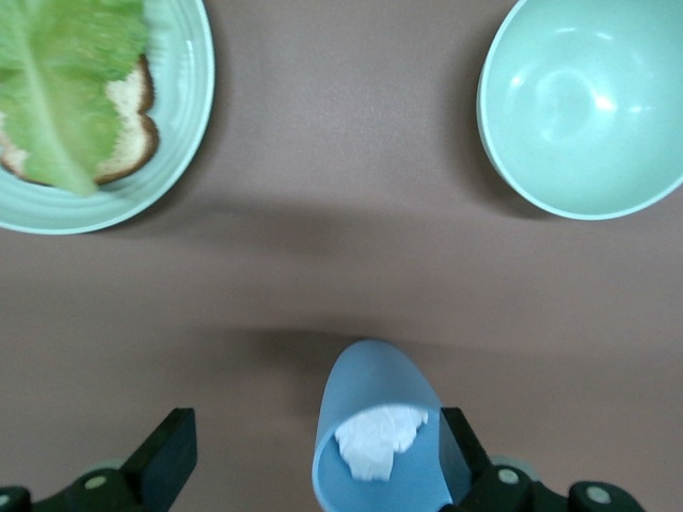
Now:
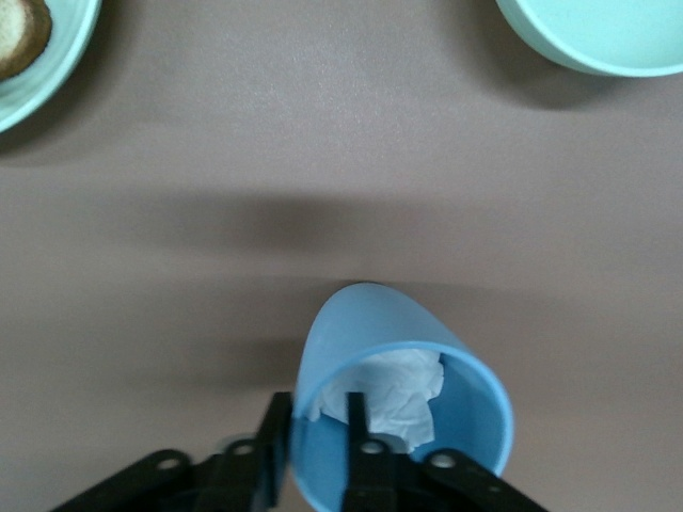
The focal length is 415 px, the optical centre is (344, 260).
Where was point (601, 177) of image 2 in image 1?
[561, 269]
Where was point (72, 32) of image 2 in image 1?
[173, 148]
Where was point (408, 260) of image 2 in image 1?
[408, 324]
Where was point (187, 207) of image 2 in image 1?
[241, 274]
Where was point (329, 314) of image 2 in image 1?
[346, 365]
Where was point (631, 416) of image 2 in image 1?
[581, 457]
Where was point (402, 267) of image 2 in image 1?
[403, 328]
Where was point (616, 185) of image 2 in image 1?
[572, 276]
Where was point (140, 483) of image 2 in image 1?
on the gripper
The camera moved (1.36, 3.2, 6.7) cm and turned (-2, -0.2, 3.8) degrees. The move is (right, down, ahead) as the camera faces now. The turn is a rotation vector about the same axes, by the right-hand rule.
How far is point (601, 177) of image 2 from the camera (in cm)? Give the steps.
In image 1: (561, 269)
Lens distortion: small
Corrected for the turn = (561, 269) rotated by (2, 0.2, -3.8) degrees = (563, 240)
Shift in y = 240 − 177 = 63 px
Pixels from centre = 240 − 260 = -20 px
Depth = (focal length × move down − pixels from centre × move ahead) / shift = (415 × 3.2 − (-20) × 6.7) / 63 = (1328 − (-134)) / 63 = 1462 / 63 = 23.2 cm
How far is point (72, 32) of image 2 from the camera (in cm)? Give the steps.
In image 1: (173, 148)
Lens distortion: small
Corrected for the turn = (173, 148) rotated by (2, 0.2, -3.8) degrees = (165, 144)
Shift in y = 144 − 32 = 112 px
Pixels from centre = 144 − 260 = -116 px
Depth = (focal length × move down − pixels from centre × move ahead) / shift = (415 × 3.2 − (-116) × 6.7) / 112 = (1328 − (-777.2)) / 112 = 2105.2 / 112 = 18.8 cm
